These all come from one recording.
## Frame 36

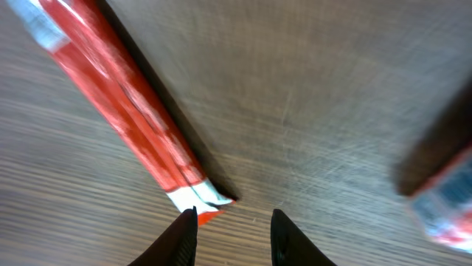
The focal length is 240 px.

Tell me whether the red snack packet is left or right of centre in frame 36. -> left
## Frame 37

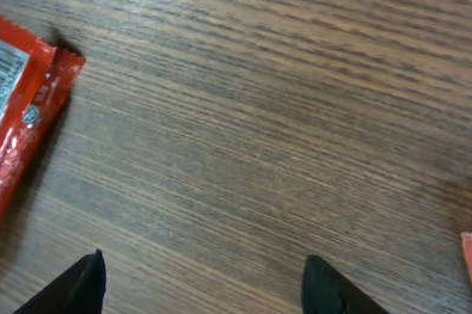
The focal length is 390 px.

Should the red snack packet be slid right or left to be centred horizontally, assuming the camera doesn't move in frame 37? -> right
